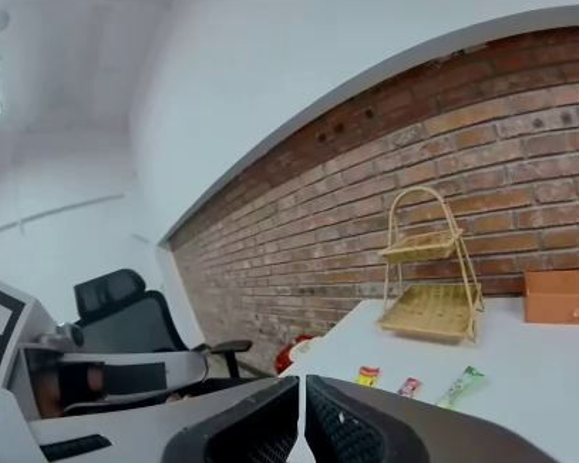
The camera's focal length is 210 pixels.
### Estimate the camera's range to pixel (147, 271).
It's 227.0 centimeters away.

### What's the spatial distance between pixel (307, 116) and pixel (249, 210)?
Approximately 60.0 centimeters.

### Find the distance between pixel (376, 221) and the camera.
The camera is 68.9 centimeters from pixel (376, 221).

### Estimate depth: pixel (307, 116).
70.1 centimeters.

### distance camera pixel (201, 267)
It's 183.1 centimeters away.

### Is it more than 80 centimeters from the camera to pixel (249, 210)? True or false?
True

